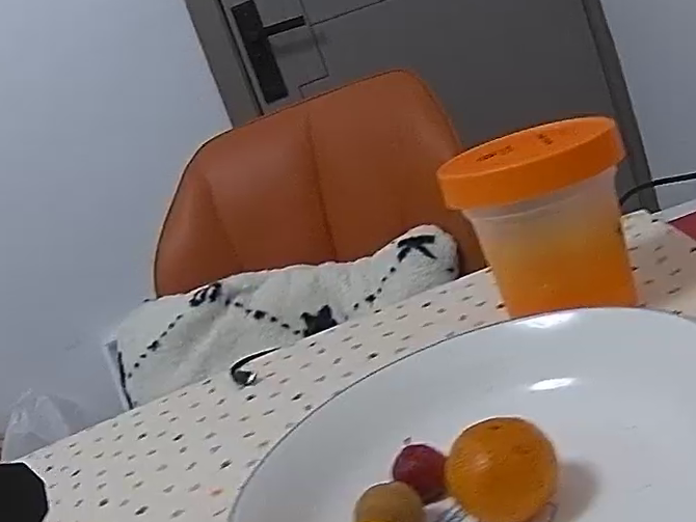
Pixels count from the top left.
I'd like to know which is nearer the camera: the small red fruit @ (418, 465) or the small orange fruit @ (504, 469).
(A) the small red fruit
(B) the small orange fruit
(B)
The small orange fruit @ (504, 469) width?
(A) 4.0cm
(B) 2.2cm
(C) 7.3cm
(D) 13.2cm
(A)
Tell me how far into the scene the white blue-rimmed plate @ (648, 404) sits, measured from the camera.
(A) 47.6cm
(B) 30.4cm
(B)
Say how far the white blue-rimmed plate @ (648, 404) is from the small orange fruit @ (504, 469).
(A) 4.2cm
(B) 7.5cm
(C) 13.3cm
(B)
